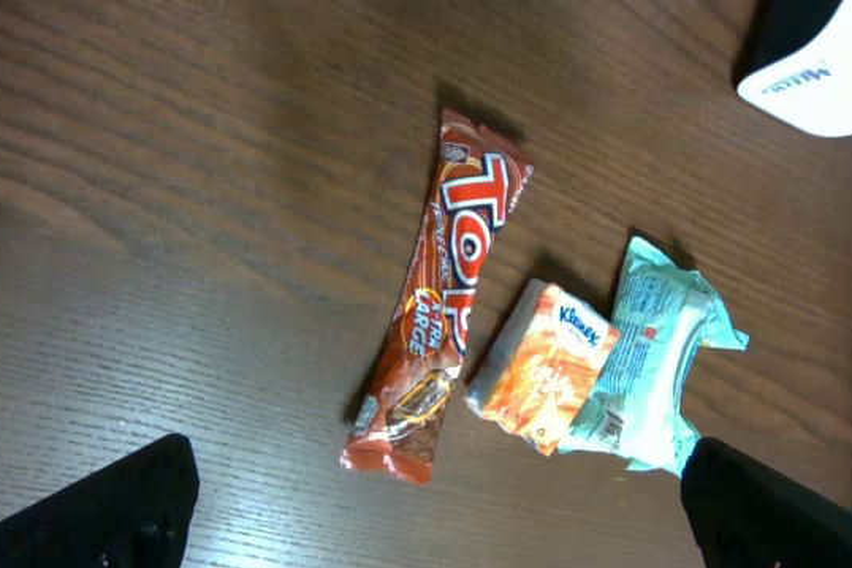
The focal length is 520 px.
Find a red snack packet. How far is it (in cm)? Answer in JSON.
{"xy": [483, 173], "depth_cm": 22.6}
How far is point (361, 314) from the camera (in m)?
0.25
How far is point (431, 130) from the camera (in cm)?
24.9
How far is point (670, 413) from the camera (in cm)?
25.1
